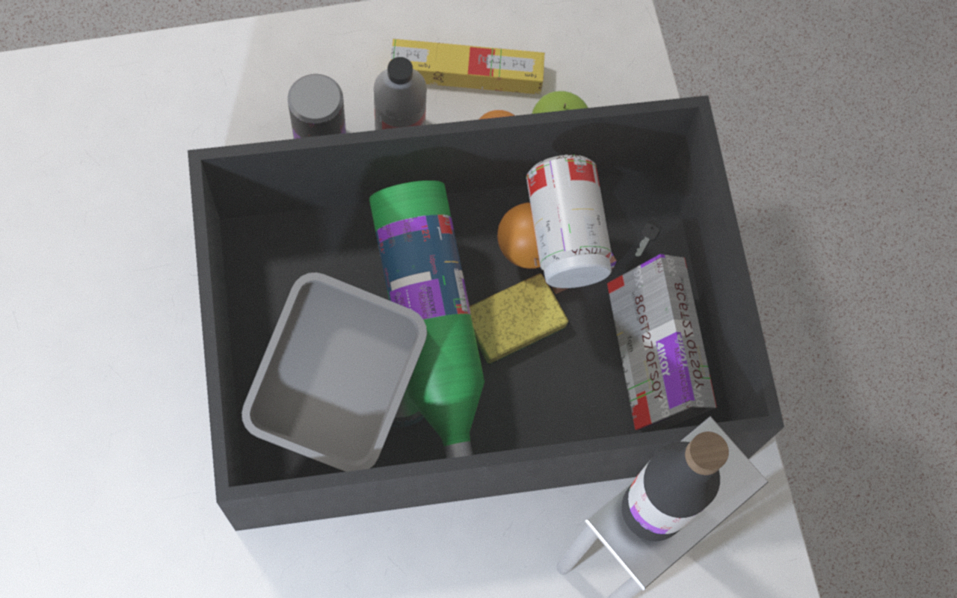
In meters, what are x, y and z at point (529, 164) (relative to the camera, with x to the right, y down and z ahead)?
(0.062, -0.165, 1.612)

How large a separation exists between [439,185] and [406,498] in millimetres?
356

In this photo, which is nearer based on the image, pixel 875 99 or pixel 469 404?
pixel 469 404

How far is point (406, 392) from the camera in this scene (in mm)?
1532

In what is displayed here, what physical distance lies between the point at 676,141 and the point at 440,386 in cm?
43.4

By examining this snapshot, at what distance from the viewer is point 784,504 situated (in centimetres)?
155.2

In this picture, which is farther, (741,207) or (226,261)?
(741,207)

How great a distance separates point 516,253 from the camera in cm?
155.1

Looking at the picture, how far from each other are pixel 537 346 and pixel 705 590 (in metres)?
0.345

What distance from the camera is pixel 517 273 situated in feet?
5.341

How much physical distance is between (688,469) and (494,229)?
0.678 metres

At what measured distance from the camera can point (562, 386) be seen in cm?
158.2

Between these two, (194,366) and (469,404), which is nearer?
(469,404)

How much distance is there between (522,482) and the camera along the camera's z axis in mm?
1482

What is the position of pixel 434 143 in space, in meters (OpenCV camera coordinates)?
(-0.050, -0.179, 1.522)

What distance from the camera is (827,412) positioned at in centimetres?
226.4

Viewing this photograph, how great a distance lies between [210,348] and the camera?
1.399m
